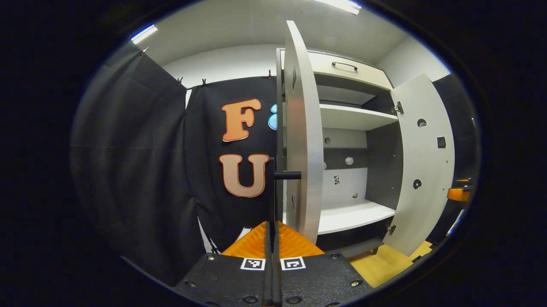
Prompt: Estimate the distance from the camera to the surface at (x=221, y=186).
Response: roughly 33.9 inches

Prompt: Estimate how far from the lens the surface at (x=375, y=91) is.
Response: roughly 16.6 inches

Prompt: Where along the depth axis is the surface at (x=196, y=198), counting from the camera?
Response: roughly 32.0 inches

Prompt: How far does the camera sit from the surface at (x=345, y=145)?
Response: roughly 26.0 inches

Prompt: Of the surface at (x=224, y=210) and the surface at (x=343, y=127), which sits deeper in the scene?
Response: the surface at (x=224, y=210)

